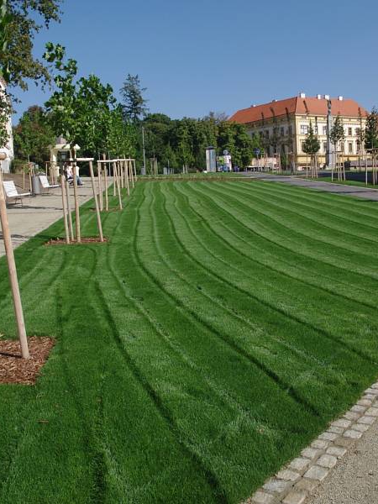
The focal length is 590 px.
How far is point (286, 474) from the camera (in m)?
3.668
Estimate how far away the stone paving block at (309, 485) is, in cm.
357.2
